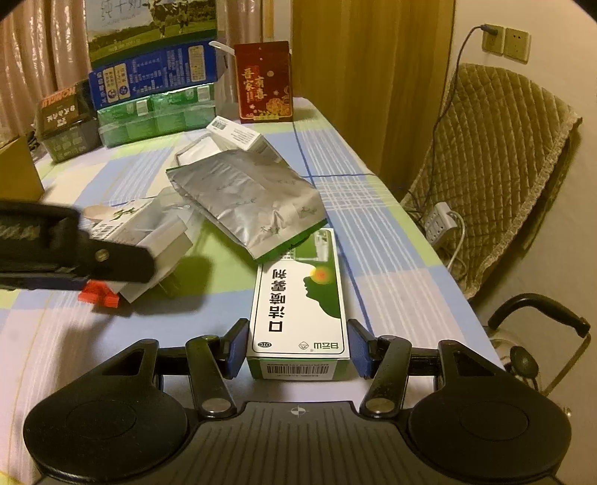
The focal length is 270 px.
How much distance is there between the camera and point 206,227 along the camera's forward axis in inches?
10.85

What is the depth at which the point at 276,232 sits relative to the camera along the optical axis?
0.631 feet

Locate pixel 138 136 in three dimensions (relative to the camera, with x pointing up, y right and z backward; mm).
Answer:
(257, -335, -479)

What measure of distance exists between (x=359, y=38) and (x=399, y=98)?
230 millimetres

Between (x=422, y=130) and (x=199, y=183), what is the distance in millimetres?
849

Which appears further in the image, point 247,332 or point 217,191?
point 217,191

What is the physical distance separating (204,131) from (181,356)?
1.704 ft

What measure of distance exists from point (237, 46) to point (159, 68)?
16.0cm

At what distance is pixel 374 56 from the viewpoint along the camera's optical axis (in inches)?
24.05

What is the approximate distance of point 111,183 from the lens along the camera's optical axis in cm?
36.2

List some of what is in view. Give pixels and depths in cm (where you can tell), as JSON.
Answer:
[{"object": "green-and-white medicine box", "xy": [299, 295], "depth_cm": 15.2}, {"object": "cardboard box", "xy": [17, 172]}, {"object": "quilted chair", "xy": [496, 168], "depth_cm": 51.8}, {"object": "silver foil pouch", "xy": [246, 202], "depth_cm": 20.5}]

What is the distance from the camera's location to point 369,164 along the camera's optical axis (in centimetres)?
87.1

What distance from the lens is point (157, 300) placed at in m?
0.21

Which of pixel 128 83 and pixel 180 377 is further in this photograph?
pixel 128 83

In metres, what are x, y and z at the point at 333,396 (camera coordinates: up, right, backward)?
(-0.085, 0.022, -0.156)

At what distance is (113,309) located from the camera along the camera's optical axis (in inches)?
7.81

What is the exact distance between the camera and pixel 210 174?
0.24 metres

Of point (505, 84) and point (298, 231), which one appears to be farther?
point (505, 84)
